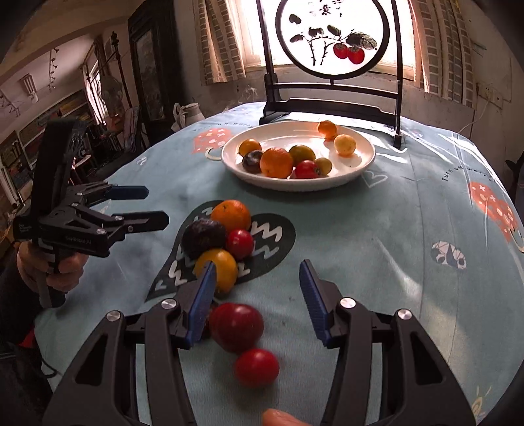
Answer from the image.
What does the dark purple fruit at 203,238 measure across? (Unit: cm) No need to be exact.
Width-wise, the dark purple fruit at 203,238 comes in at 3 centimeters.

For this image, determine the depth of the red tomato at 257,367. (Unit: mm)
In camera coordinates, the red tomato at 257,367 has a depth of 98 millimeters.

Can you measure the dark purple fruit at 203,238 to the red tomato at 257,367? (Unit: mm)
The vector from the dark purple fruit at 203,238 to the red tomato at 257,367 has a length of 109 millimeters.

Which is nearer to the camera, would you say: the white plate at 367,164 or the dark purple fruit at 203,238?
Between the white plate at 367,164 and the dark purple fruit at 203,238, the lens is nearest to the dark purple fruit.

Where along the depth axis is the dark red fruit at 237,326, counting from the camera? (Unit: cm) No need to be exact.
Measured from the camera, the dark red fruit at 237,326 is 12 centimeters away.

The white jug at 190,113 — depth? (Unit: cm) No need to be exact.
The camera sees the white jug at 190,113 at a depth of 99 centimeters.

